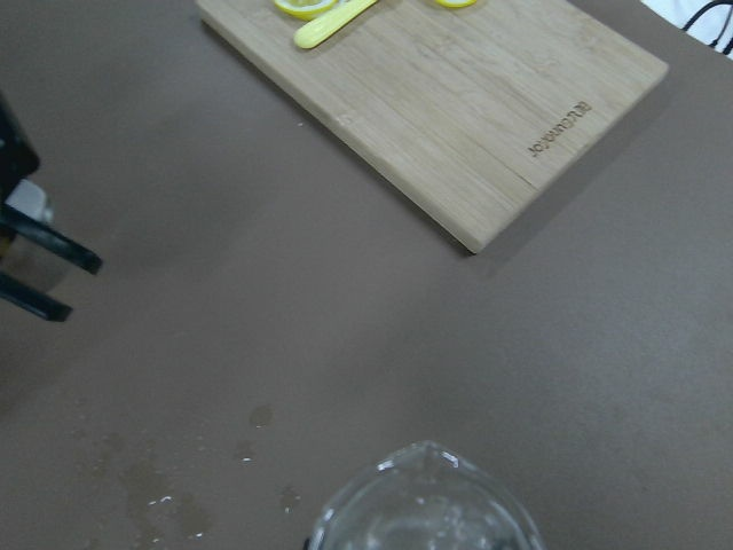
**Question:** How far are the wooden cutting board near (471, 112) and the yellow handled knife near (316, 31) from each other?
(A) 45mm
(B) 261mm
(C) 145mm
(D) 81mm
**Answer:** (C) 145mm

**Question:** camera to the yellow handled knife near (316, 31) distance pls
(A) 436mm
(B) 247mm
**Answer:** (A) 436mm

